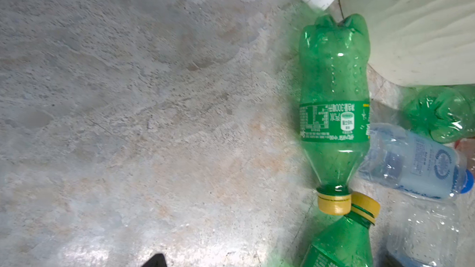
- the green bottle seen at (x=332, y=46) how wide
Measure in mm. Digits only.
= 57
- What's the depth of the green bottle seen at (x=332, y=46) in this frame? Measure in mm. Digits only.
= 189
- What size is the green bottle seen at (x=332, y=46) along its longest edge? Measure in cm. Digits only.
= 15.3
